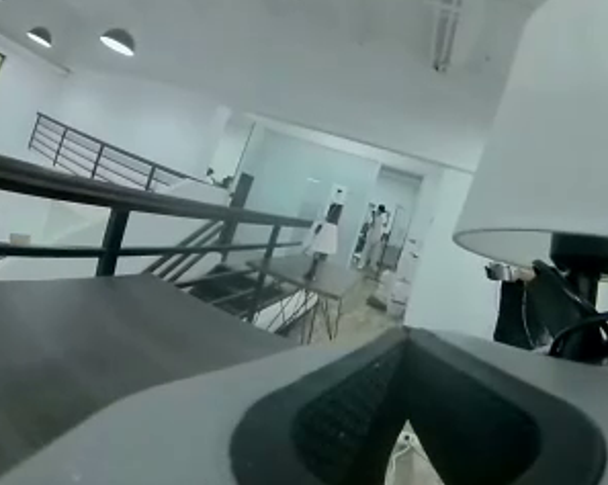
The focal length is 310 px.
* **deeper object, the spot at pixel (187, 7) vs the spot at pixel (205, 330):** the spot at pixel (187, 7)
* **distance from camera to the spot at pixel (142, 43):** 4.70 metres
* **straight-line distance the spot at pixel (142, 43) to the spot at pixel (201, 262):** 3.90 metres
